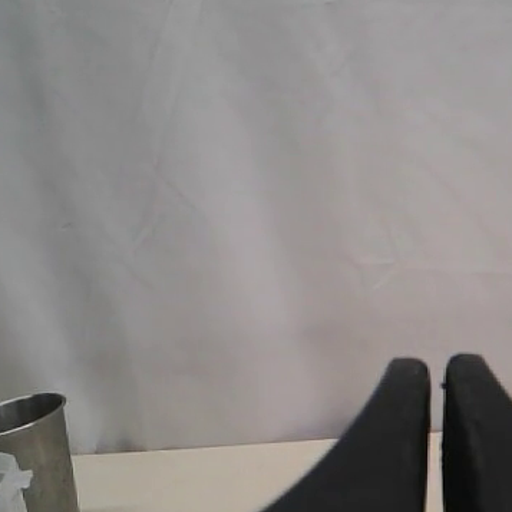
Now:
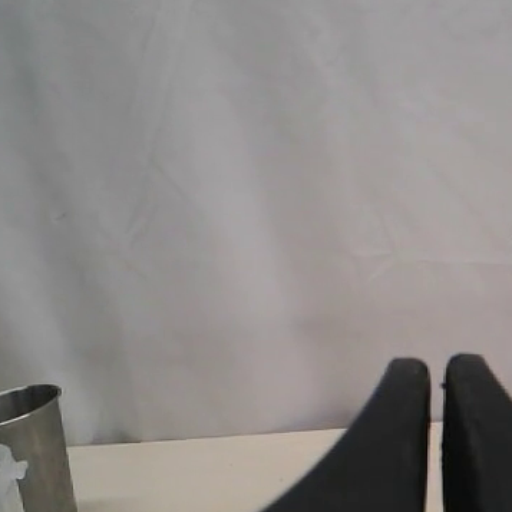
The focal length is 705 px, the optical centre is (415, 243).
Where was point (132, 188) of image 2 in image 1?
[138, 197]
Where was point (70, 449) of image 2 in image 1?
[75, 458]
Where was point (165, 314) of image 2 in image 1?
[170, 323]
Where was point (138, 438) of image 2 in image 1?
[142, 446]
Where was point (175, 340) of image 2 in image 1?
[179, 348]
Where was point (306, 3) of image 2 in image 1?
[311, 14]
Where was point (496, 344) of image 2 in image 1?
[500, 353]
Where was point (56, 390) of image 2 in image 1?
[61, 399]
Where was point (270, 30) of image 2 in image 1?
[276, 40]
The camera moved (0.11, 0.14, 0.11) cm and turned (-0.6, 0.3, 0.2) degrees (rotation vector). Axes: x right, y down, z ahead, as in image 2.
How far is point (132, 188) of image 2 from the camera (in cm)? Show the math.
In image 1: (138, 197)
Lens distortion: small
With the camera's turn undone = (138, 197) rotated by (0.6, -0.3, -0.2) degrees = (133, 190)
Parallax in y = 190 − 188 = 2 px, too small to triangulate
Depth ≈ 77.1 cm
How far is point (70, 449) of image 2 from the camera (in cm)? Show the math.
In image 1: (75, 458)
Lens distortion: small
With the camera's turn undone = (75, 458) rotated by (0.6, -0.3, -0.2) degrees = (72, 452)
Parallax in y = 452 − 449 = 3 px, too small to triangulate
Depth ≈ 82.6 cm
